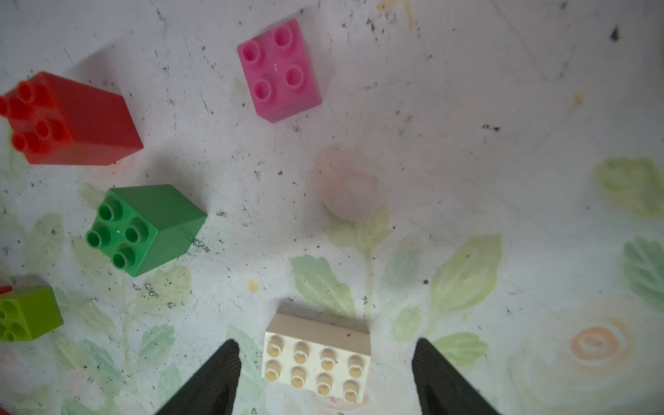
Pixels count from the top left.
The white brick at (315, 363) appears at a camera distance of 14 centimeters.
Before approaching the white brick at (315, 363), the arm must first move 1 centimeter to the left and 5 centimeters down.
